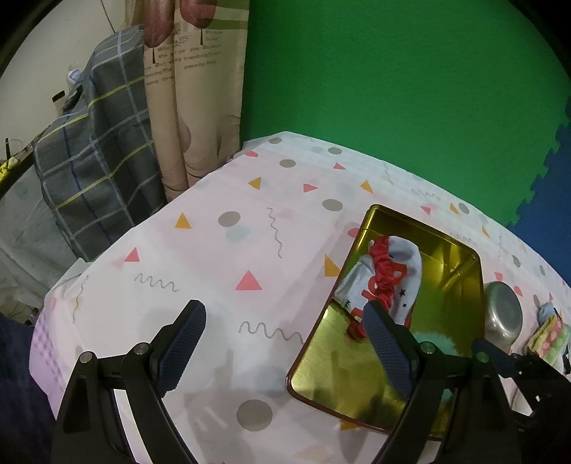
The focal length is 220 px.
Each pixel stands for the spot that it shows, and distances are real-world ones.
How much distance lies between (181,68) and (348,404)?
524 millimetres

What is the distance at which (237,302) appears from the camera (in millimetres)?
220

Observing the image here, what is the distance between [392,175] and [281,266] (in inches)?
12.27

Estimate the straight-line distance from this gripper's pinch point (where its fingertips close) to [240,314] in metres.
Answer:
0.10

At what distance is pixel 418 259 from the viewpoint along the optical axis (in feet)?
0.65

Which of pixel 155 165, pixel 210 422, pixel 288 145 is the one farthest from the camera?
pixel 155 165

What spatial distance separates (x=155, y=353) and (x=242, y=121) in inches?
26.25

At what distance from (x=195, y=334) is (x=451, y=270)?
320 mm

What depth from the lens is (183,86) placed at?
293 mm

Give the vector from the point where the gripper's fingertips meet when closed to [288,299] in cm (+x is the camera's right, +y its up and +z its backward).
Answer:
(0.4, -2.4, -9.5)

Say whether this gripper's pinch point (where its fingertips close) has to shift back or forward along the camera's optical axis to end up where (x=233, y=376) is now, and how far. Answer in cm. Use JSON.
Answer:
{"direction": "forward", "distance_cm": 4.1}

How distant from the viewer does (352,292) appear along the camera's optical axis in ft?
0.70

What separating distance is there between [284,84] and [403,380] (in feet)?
1.95

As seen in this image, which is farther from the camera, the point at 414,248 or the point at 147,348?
the point at 414,248

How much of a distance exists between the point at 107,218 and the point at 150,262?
0.44 meters

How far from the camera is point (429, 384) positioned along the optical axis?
0.05 m

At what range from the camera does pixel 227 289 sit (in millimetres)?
229

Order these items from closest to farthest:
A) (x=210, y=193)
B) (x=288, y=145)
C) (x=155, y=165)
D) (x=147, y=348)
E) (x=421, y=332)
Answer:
(x=147, y=348) → (x=421, y=332) → (x=210, y=193) → (x=288, y=145) → (x=155, y=165)

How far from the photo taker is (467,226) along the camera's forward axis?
310 mm

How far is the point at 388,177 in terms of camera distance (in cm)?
39.0

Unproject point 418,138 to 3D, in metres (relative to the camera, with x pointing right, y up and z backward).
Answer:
(0.279, 0.219, -0.362)

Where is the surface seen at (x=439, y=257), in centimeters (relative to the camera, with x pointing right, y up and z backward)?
(21.7, -2.1, -25.2)

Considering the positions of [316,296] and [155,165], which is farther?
[155,165]

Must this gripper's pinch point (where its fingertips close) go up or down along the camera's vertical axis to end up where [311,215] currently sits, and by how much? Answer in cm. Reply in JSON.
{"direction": "up", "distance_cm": 7.2}

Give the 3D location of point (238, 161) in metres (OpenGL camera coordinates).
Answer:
(-0.092, 0.161, -0.408)

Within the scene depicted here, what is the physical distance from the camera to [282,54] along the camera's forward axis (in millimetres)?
391

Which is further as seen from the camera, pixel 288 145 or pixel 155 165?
pixel 155 165
